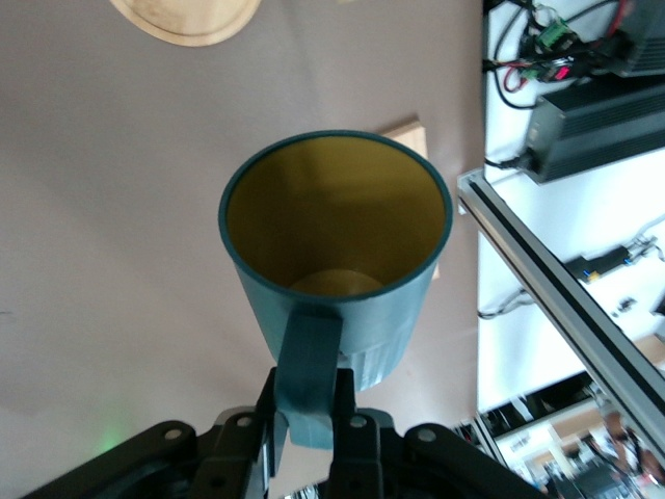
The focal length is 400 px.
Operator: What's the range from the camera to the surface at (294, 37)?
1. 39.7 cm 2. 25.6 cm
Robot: 1
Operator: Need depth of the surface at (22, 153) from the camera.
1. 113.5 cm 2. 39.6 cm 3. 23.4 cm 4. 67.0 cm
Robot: 2
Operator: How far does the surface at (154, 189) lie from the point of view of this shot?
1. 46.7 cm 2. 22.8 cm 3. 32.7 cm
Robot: 1
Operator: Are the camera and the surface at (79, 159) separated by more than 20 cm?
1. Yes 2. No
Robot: 1
